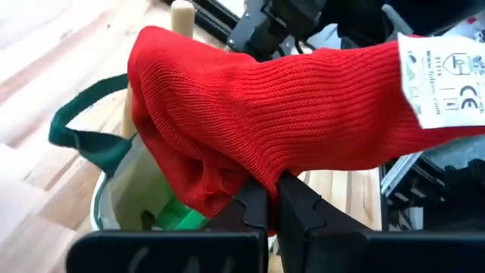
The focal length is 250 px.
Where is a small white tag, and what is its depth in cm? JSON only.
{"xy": [443, 59], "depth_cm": 8.5}
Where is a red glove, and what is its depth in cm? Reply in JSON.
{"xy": [239, 117], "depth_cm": 9.0}
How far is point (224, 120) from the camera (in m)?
0.090
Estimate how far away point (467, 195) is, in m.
0.601
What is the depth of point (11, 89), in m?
0.263
